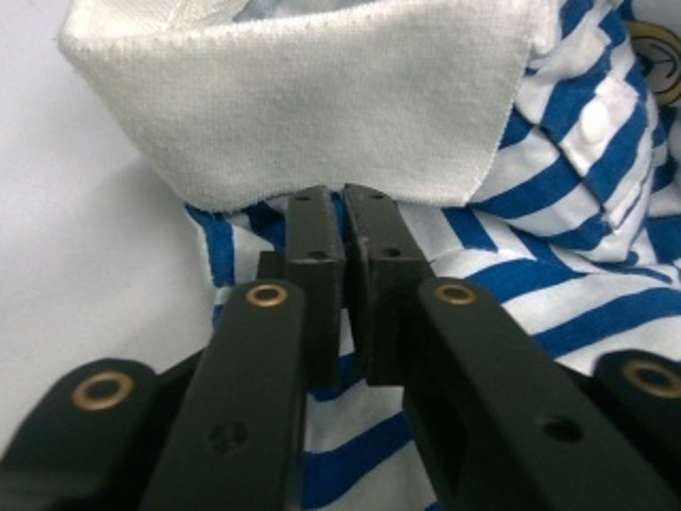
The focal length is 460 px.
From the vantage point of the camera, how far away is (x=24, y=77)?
11.0 centimetres

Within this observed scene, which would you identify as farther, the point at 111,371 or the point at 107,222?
the point at 107,222

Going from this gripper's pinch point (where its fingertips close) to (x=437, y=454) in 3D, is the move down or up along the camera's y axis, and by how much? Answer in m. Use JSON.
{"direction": "down", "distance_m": 0.033}

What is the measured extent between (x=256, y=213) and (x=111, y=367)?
50 mm

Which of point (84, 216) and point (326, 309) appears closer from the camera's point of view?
point (326, 309)

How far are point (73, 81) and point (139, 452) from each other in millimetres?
102

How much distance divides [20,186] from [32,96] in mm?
25

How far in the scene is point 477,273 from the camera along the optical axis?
0.103 meters

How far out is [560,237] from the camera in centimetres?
10.6

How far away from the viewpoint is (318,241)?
77 millimetres

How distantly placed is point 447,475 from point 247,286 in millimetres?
39

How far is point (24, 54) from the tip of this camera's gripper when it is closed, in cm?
9.2

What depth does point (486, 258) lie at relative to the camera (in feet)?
0.342

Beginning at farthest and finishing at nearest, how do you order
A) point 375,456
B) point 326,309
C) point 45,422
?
point 375,456
point 326,309
point 45,422

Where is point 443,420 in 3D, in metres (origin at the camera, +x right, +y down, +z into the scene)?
(0.014, 0.023, 0.065)

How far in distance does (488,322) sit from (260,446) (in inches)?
1.37

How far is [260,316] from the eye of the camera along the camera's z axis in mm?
63

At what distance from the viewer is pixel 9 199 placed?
10.0 cm

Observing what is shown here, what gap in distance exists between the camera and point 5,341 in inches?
3.55

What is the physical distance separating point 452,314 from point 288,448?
0.100 ft

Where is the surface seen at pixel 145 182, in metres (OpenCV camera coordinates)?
(-0.047, -0.018, 0.109)

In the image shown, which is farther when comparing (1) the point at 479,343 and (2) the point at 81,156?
(2) the point at 81,156

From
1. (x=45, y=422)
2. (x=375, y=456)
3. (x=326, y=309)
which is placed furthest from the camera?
(x=375, y=456)

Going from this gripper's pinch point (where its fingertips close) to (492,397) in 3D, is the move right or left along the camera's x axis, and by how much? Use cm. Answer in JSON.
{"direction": "right", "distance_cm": 1.9}

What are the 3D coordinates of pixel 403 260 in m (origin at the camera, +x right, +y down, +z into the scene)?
(0.010, 0.001, 0.073)

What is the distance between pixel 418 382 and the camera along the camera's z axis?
70 mm

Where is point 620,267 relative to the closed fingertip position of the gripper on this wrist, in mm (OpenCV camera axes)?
(72, 7, 12)
